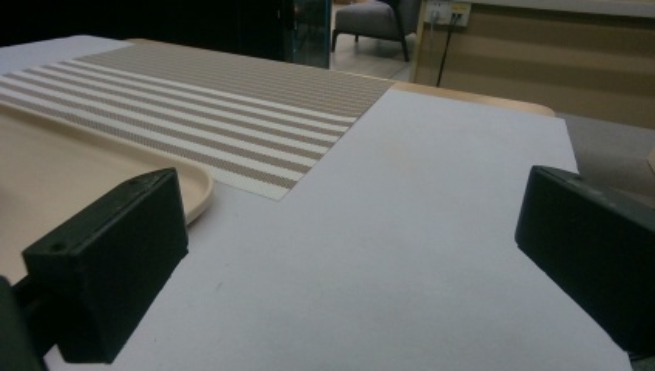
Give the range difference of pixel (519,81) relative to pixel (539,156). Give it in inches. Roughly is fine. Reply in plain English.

42 in more distance.

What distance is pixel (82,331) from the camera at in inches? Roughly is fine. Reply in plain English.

Roughly 2 in from the viewpoint.

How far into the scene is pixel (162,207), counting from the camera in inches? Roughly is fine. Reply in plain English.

Around 3 in.

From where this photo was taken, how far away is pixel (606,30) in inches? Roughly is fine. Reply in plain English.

46 in or so.

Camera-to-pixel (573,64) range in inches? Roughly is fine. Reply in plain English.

49 in, roughly.

